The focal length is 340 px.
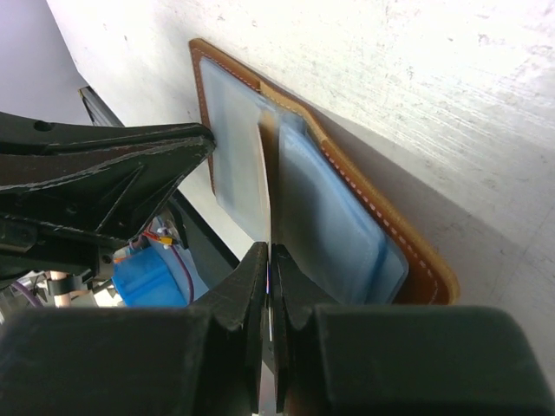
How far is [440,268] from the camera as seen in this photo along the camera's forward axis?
0.099 metres

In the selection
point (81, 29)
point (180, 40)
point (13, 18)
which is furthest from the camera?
point (13, 18)

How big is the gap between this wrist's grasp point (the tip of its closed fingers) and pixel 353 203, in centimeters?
5.4

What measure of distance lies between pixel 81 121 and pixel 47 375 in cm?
73.1

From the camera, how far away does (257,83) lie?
5.27 inches

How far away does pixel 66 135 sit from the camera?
0.165 m

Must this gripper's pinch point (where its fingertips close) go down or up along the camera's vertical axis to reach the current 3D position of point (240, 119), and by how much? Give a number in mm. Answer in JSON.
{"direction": "up", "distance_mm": 57}

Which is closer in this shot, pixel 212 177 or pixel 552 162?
pixel 552 162

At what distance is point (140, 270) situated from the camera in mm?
775

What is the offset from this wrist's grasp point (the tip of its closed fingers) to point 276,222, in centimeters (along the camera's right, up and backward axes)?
(0.3, 1.2, -1.0)

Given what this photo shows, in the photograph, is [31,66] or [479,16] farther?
[31,66]

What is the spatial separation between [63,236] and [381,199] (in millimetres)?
165

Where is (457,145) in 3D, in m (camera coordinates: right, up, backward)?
(0.044, 0.015, -0.082)

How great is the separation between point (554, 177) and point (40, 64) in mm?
696

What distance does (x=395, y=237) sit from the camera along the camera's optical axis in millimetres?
103

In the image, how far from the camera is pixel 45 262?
0.578 feet

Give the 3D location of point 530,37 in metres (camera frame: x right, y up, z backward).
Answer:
(0.046, 0.030, -0.061)

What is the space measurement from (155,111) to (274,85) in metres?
0.184

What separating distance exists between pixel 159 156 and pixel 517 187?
153 millimetres

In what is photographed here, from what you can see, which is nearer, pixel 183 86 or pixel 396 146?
pixel 396 146

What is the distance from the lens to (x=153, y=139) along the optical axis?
0.175 m

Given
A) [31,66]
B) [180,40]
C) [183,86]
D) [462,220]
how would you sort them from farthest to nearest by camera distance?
[31,66]
[183,86]
[180,40]
[462,220]

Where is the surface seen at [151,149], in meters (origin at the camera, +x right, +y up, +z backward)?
(-0.062, 0.029, -0.170)

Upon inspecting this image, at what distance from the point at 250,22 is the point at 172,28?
0.079 meters

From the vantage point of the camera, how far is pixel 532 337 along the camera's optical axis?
0.089 metres

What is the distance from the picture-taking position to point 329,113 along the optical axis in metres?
0.114

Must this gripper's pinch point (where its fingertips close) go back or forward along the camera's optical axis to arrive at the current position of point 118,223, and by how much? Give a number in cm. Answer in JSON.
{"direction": "forward", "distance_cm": 4.9}
